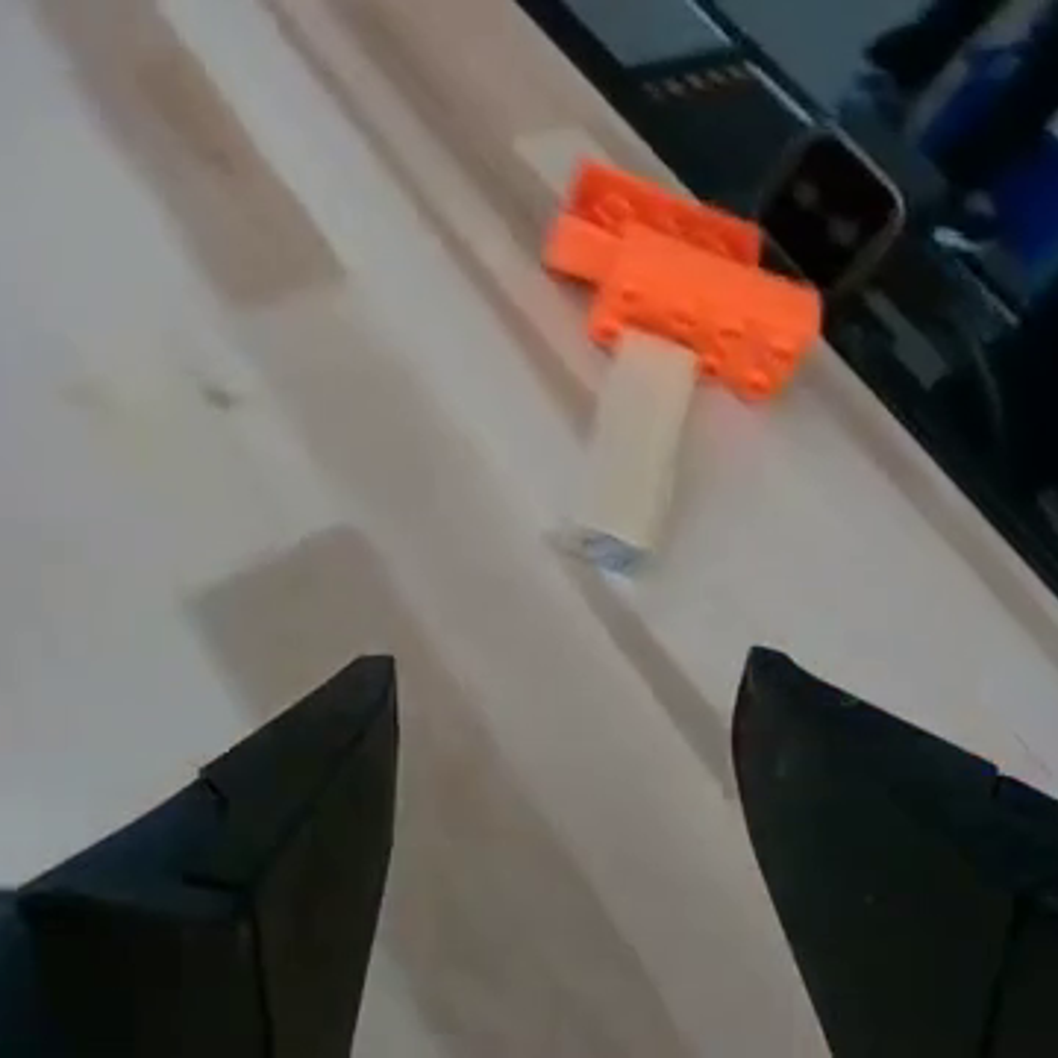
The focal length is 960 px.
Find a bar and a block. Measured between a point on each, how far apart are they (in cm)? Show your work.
Bar: at (636, 465), depth ~ 26.9 cm
Block: at (683, 271), depth ~ 28.5 cm
Difference across the image ~ 6.2 cm
Depth difference = 28.5 - 26.9 = 1.6 cm
Total distance = sqrt(difference across the image**2 + depth difference**2) = sqrt(6.2**2 + 1.6**2) = 6.4 cm
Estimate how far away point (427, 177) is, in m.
0.322
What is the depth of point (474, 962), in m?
0.199
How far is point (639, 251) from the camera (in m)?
0.285
